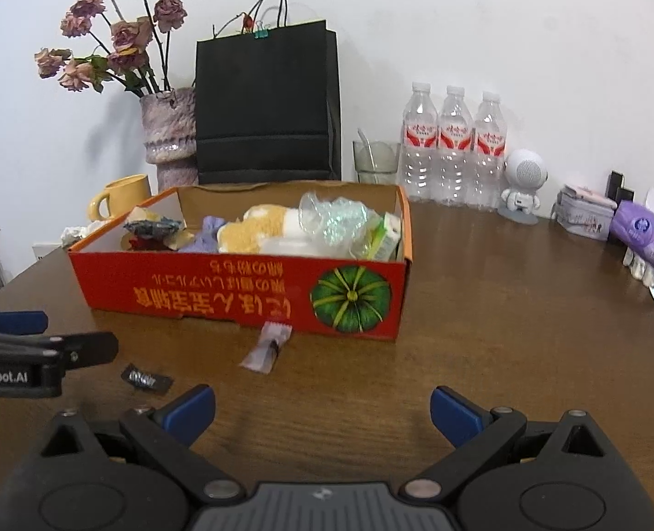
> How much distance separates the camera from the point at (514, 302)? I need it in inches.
12.4 in
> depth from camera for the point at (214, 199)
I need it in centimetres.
47.7 cm
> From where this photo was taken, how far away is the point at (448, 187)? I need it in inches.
23.7 in
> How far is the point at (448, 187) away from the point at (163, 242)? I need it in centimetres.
49.5 cm
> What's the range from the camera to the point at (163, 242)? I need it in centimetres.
35.0 cm
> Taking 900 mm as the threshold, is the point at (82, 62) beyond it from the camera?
No
